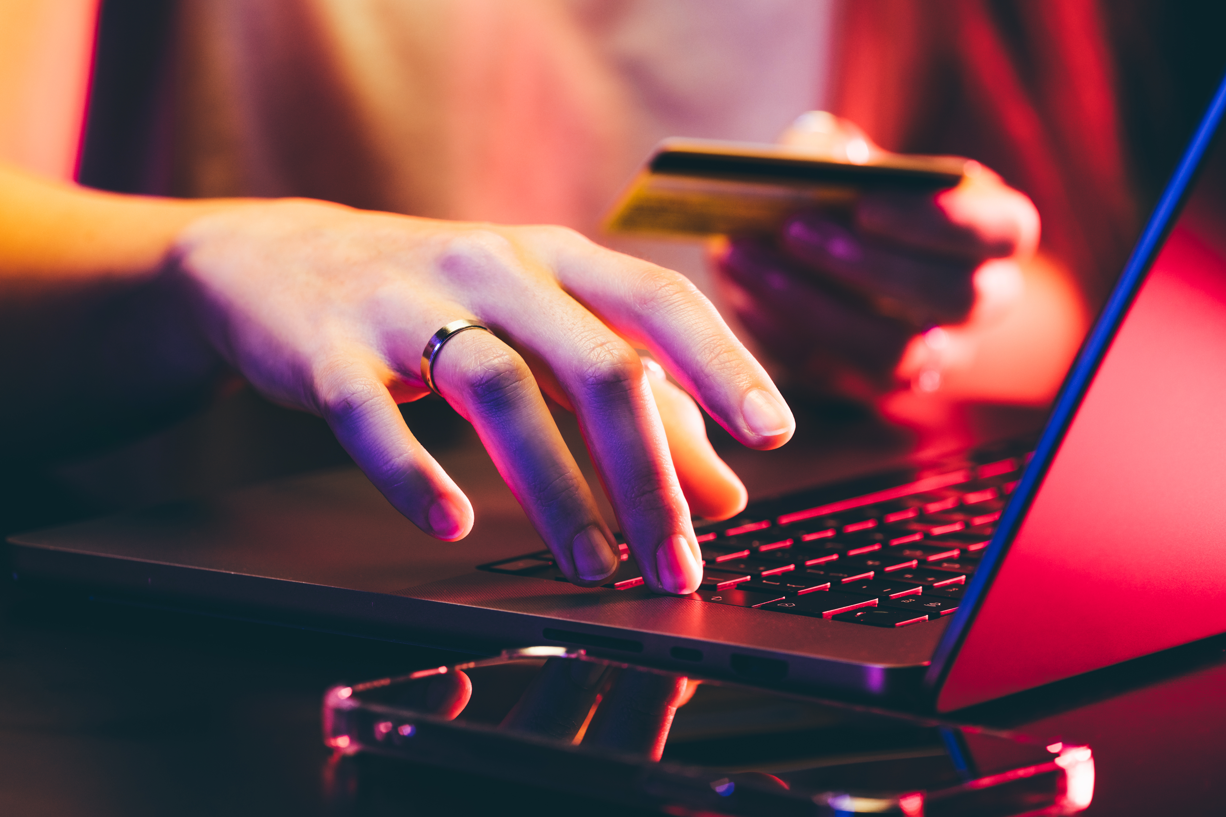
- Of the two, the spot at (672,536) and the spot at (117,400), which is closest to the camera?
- The spot at (672,536)
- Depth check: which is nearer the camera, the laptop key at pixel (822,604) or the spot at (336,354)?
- The laptop key at pixel (822,604)
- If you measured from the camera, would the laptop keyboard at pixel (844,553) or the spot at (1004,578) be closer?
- The spot at (1004,578)
